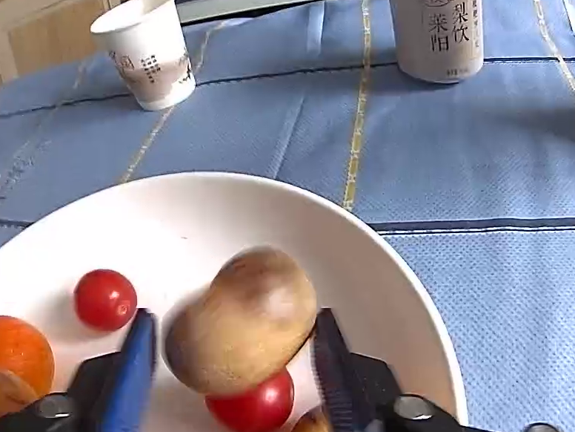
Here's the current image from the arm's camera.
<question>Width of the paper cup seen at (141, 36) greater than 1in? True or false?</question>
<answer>True</answer>
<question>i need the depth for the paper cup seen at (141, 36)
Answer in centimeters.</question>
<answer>32.1cm</answer>
